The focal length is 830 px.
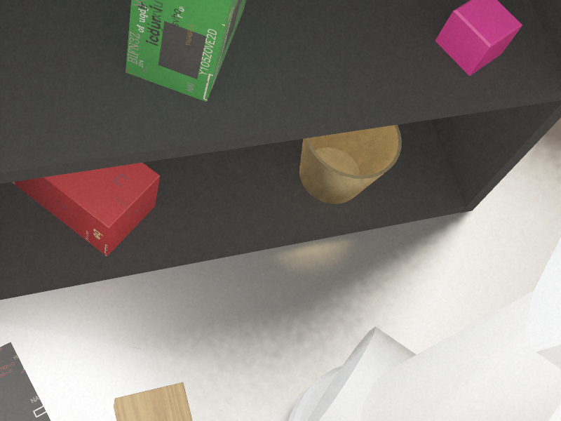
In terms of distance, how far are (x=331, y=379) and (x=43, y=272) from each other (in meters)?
0.25

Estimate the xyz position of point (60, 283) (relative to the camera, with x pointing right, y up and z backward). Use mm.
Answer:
(-182, -60, -687)

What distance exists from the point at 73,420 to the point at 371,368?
24.7 centimetres

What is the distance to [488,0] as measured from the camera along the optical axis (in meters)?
0.60

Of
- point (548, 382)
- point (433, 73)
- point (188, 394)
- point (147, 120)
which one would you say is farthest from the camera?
point (188, 394)

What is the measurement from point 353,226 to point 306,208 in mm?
47

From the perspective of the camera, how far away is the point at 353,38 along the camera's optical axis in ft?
1.99

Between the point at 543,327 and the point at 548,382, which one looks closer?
the point at 543,327

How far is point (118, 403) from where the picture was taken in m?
0.64

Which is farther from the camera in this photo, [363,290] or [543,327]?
[363,290]

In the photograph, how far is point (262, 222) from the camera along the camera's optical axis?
2.462 feet

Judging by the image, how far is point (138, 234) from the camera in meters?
0.72

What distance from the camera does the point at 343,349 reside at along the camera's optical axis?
72.8cm

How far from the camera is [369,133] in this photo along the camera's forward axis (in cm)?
76.5

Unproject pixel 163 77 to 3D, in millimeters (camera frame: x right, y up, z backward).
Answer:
(-76, 87, -543)

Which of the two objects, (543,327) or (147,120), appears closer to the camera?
(543,327)

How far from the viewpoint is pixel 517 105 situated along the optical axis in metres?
0.63

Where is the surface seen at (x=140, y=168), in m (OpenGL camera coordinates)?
(-0.115, 0.034, -0.681)

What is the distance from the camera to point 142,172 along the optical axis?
68.0cm

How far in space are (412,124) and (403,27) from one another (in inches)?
8.83

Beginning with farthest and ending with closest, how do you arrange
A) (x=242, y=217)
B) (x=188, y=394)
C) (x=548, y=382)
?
1. (x=242, y=217)
2. (x=188, y=394)
3. (x=548, y=382)

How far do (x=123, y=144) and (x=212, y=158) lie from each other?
0.804 feet

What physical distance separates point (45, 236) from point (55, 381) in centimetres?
12.2
